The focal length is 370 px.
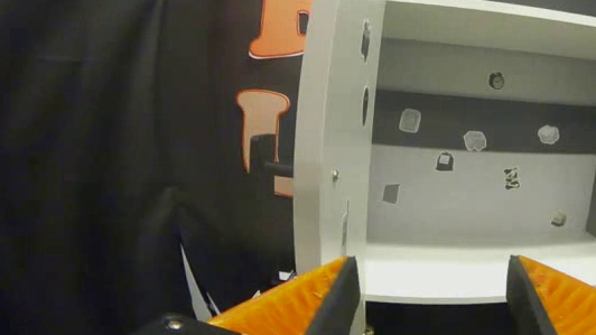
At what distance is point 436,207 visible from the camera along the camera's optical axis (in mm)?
174

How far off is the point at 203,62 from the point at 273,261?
0.171 metres

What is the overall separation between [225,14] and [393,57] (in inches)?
5.69

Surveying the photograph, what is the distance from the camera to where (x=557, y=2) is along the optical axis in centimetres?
12.4

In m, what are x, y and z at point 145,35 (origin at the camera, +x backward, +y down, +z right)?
(-0.252, -0.103, -0.131)

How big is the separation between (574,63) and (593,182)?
76 mm

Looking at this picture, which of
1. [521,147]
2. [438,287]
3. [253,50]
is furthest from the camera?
[253,50]

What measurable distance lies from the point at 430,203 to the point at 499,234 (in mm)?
43

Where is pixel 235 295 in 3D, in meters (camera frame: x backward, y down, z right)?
(-0.291, 0.124, -0.062)

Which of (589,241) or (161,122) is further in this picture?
(161,122)

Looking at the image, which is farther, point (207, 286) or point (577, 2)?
point (207, 286)

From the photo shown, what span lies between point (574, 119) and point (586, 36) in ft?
0.245

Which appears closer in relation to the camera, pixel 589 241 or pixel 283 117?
pixel 589 241

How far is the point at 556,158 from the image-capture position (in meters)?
0.149

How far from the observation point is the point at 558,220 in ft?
0.510

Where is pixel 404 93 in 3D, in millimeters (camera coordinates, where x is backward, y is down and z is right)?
(-165, -41, 52)

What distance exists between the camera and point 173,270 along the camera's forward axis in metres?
0.289

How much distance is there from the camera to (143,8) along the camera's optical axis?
24.3 centimetres

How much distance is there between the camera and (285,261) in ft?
0.886

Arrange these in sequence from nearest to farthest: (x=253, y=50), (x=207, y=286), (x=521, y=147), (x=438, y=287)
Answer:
(x=438, y=287), (x=521, y=147), (x=253, y=50), (x=207, y=286)

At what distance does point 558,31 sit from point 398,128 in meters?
0.094

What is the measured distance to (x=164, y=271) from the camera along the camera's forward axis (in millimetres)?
285

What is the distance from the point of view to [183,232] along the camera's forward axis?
0.282 meters
